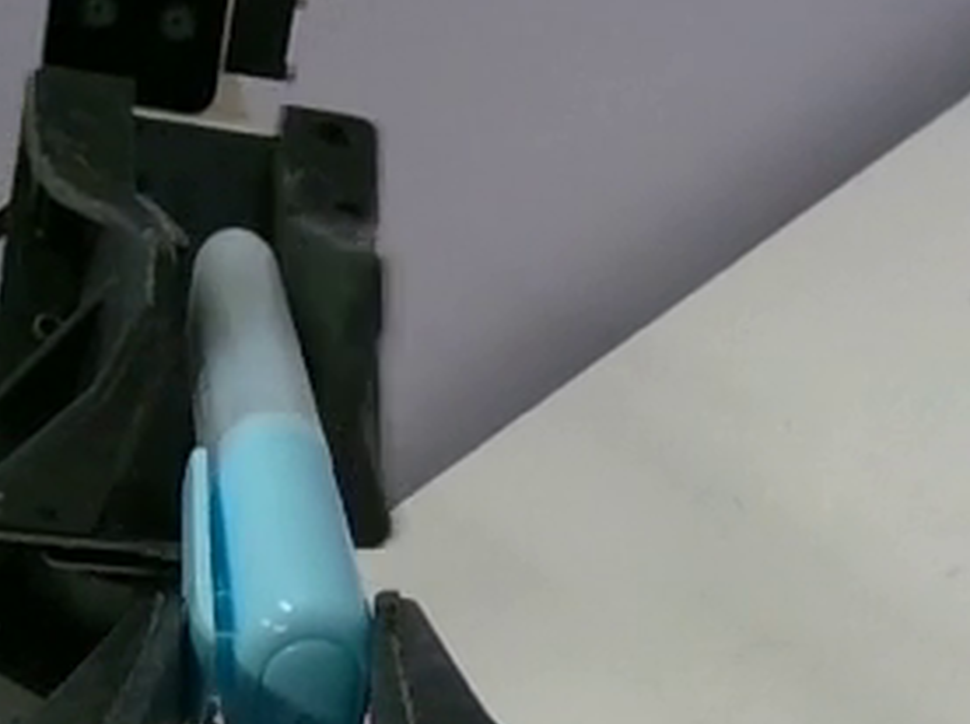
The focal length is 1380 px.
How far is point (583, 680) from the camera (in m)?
0.613
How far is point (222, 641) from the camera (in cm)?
13.6
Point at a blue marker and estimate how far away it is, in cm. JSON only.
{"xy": [274, 582], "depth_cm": 13.8}
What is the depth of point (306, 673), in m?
0.118
